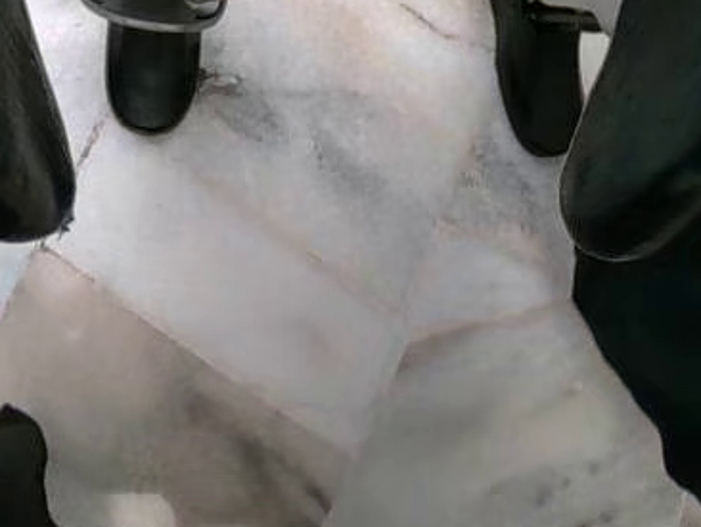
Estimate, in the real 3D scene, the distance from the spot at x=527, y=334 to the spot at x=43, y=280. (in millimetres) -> 399
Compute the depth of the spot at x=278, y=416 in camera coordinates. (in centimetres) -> 61.1
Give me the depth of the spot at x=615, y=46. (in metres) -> 0.092
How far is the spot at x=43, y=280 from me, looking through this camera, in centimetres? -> 56.7
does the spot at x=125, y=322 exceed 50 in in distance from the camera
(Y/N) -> N
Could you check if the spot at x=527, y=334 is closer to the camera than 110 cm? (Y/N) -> Y
